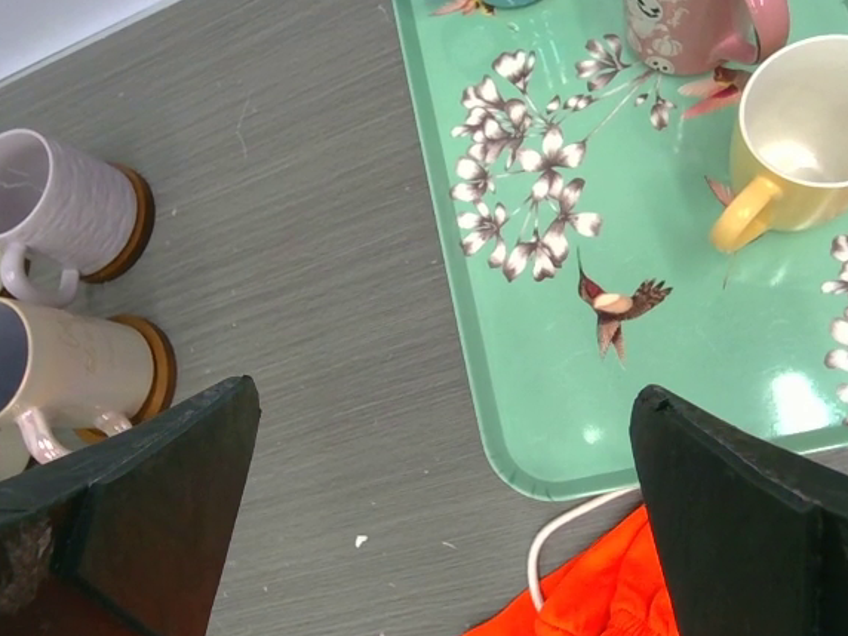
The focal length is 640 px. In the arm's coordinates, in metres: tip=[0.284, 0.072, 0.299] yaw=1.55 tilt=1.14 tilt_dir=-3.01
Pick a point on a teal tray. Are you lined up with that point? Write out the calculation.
Teal tray: pixel (838, 337)
Where the gripper would land, going straight down: (584, 447)
Gap right in the picture ≈ 0.153 m
Gap up in the picture ≈ 0.062 m
Picture right, in the arm's axes = (cos(yaw), sin(yaw)) = (cos(1.55), sin(1.55)) = (0.021, 1.000)
Picture up, in the arm's axes = (-sin(yaw), cos(yaw)) = (-1.000, 0.021)
Move = gap right * picture right + gap up * picture up = 0.153 * (0.021, 1.000) + 0.062 * (-1.000, 0.021) = (-0.059, 0.154) m
Goal = tip + move = (0.284, 0.072) + (-0.059, 0.154) = (0.225, 0.226) m
Distance to move = sqrt((-0.059)^2 + 0.154^2) = 0.165 m
Lined up (within 0.02 m)? 0.165 >= 0.02, so no
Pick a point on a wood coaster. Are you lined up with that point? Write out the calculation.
Wood coaster: pixel (166, 356)
Where the gripper would land, going straight down: (584, 447)
Gap right in the picture ≈ -0.327 m
Gap up in the picture ≈ 0.076 m
Picture right, in the arm's axes = (cos(yaw), sin(yaw)) = (cos(1.55), sin(1.55)) = (0.021, 1.000)
Picture up, in the arm's axes = (-sin(yaw), cos(yaw)) = (-1.000, 0.021)
Move = gap right * picture right + gap up * picture up = -0.327 * (0.021, 1.000) + 0.076 * (-1.000, 0.021) = (-0.083, -0.325) m
Goal = tip + move = (0.284, 0.072) + (-0.083, -0.325) = (0.201, -0.253) m
Distance to move = sqrt((-0.083)^2 + (-0.325)^2) = 0.335 m
Lined up (within 0.02 m)? 0.335 >= 0.02, so no
